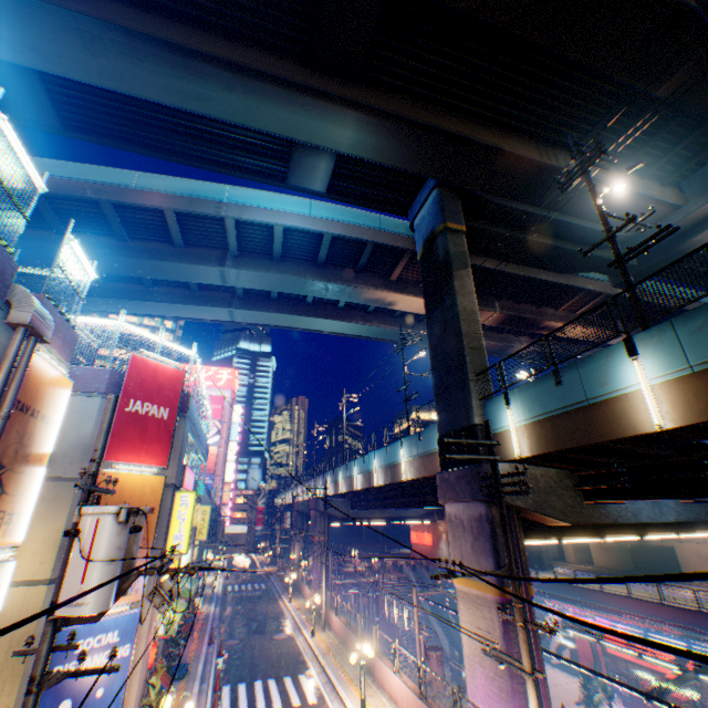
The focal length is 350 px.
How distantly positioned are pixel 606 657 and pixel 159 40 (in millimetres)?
49192

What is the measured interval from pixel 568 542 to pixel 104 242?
70603 millimetres

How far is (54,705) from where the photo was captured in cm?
1036

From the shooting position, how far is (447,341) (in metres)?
17.5

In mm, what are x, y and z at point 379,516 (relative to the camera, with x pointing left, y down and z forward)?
(-3137, 19557, 42719)

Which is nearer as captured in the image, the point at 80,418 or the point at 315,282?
the point at 80,418

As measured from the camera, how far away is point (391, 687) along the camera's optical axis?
51.6 ft

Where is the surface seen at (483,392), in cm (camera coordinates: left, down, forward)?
(-559, 164, 1522)

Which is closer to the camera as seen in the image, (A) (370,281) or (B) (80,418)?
(B) (80,418)

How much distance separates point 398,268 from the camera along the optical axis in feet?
88.2

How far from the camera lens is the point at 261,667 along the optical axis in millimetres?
19500

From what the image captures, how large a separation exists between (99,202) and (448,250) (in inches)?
821

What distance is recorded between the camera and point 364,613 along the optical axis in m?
45.6

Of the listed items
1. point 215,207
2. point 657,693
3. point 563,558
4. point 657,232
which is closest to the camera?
point 657,232

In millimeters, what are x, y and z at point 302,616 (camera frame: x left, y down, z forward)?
(4085, 20862, 28109)

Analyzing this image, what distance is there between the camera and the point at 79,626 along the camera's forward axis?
36.8ft

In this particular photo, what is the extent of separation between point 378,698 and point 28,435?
17.5 metres

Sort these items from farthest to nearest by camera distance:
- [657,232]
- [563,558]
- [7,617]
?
[563,558]
[7,617]
[657,232]

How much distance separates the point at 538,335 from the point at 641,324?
3055 cm

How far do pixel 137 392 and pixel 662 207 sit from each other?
3037cm

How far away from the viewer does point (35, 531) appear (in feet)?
37.2

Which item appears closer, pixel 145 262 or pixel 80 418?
pixel 80 418

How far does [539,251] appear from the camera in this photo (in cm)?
2353
